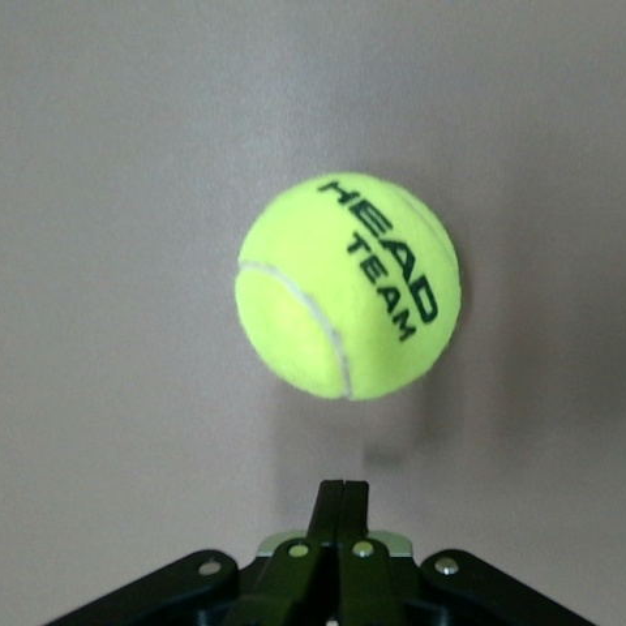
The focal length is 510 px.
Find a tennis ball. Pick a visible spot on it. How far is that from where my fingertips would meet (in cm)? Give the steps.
Where the fingertips would meet: at (342, 509), depth ≈ 16.4 cm
Tennis ball: at (348, 281), depth ≈ 11.8 cm
Forward = object depth − fingertip depth = 11.8 − 16.4 = -4.6 cm
Right of the fingertips ≈ 0.4 cm
Down from the fingertips ≈ -7.1 cm
Total distance = √(forward² + right² + down²) = √((-4.6)² + 0.4² + (-7.1)²) = 8.5 cm
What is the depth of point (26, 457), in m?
0.192
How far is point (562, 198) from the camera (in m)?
0.162
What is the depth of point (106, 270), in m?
0.174
